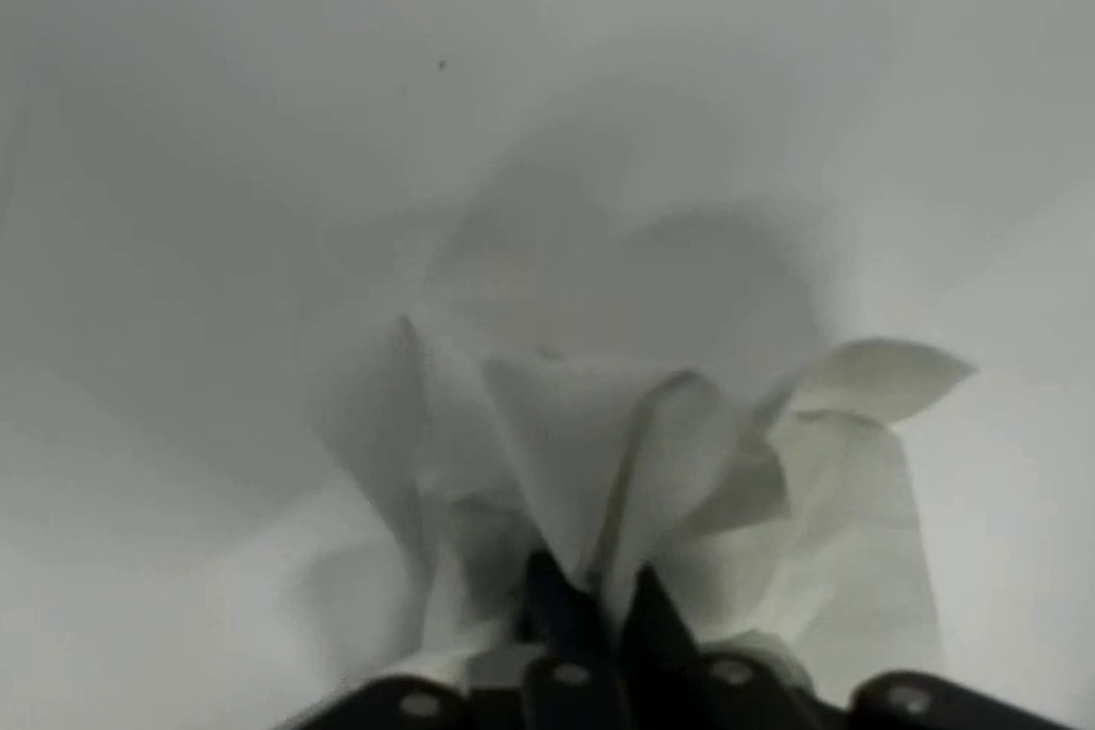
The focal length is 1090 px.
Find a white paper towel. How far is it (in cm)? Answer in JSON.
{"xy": [594, 457], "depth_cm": 14.8}
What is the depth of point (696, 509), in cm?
15.0
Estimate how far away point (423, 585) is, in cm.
17.6
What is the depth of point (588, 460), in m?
0.148
